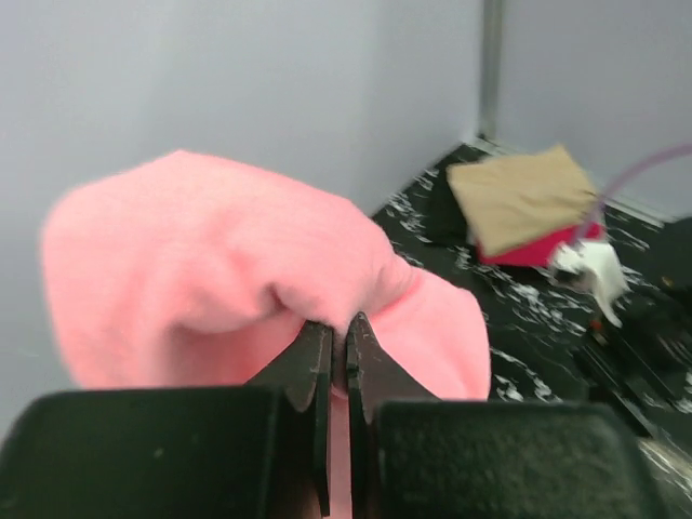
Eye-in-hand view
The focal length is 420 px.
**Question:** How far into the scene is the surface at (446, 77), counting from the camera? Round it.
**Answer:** It's about 0.83 meters away.

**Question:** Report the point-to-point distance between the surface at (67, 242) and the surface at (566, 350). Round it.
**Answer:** 0.68 meters or so.

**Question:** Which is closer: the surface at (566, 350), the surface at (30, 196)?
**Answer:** That would be the surface at (30, 196).

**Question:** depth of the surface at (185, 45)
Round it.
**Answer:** It's 0.49 meters away.

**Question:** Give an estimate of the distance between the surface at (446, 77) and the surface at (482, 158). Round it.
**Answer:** 0.21 meters or so.

